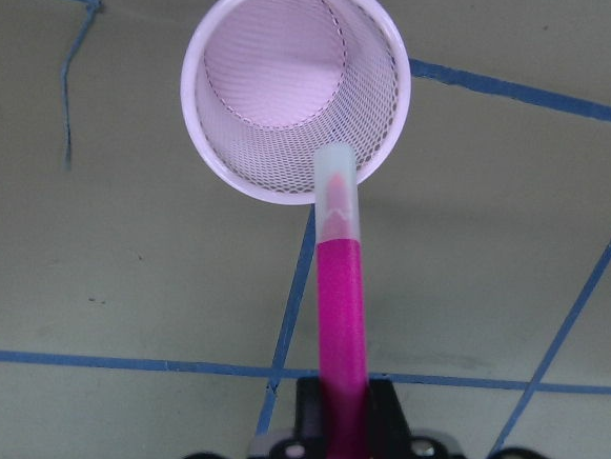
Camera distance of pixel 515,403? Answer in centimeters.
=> About 45.3 cm
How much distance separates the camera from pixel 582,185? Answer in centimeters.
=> About 34.8 cm
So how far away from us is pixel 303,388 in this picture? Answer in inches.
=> About 5.7 in
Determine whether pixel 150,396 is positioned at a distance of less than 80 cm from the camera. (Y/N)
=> Y
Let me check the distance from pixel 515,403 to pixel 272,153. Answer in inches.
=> About 14.0 in
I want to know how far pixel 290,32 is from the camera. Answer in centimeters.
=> About 26.6 cm
